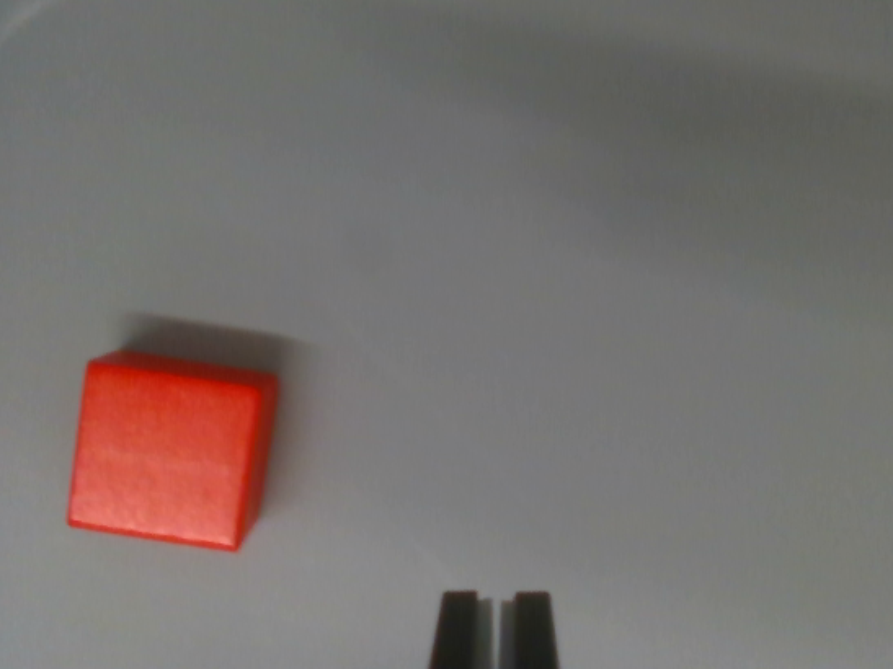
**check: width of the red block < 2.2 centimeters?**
Nope.

